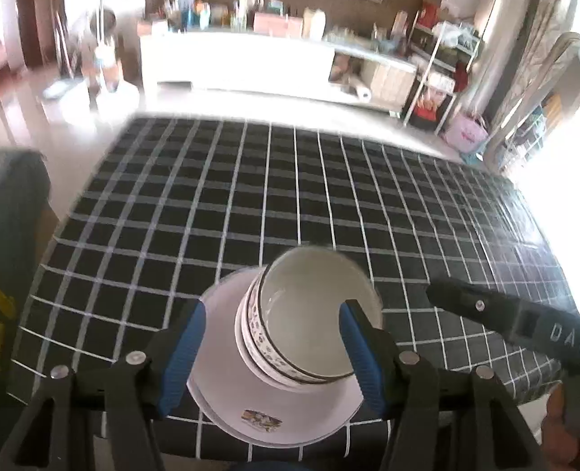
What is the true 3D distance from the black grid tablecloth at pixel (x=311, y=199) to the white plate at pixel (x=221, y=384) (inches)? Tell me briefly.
approx 9.6 inches
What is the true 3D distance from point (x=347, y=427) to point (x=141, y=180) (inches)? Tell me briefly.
approx 14.3 inches
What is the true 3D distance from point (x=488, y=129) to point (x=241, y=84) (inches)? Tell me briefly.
approx 62.3 inches
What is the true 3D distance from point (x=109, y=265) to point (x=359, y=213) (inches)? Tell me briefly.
approx 12.0 inches
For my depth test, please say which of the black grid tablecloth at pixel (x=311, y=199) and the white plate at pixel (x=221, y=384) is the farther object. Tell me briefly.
The black grid tablecloth is further.
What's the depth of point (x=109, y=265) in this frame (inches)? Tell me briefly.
Roughly 9.3 inches.
